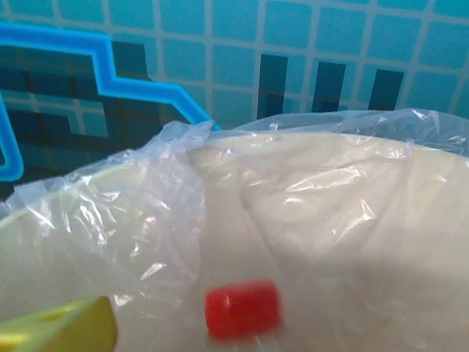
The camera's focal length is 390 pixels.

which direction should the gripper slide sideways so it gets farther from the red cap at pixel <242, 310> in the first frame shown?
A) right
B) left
A

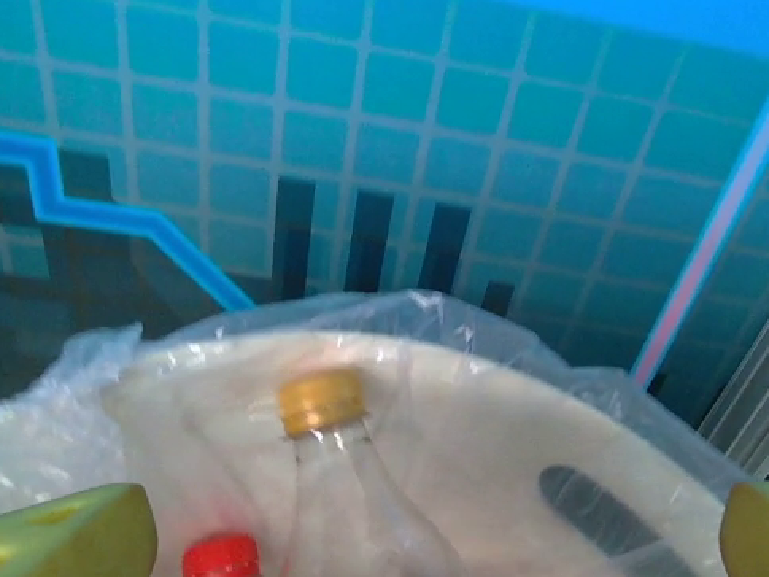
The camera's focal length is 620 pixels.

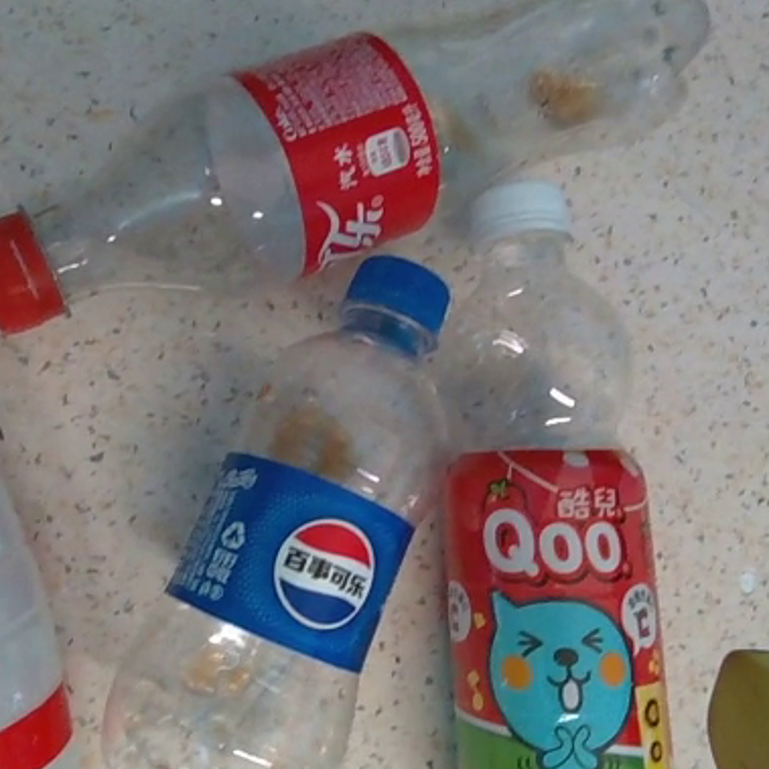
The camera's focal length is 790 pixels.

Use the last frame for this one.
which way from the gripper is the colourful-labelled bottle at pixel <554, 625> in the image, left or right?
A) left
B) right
B

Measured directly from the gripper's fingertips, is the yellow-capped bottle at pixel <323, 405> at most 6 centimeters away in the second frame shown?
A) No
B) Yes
A

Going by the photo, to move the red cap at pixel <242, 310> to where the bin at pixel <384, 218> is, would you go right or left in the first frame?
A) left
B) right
B

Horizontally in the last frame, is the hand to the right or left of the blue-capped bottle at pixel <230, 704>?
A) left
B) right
B

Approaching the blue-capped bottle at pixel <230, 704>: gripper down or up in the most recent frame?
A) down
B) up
A

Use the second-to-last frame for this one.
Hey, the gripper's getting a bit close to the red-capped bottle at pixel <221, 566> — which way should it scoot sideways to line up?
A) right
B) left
B

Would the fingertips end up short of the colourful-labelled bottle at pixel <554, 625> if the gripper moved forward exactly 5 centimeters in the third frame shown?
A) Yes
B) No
A

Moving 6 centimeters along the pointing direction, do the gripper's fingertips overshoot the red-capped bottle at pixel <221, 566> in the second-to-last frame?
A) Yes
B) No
B

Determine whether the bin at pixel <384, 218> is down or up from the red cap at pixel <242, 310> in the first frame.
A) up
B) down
A

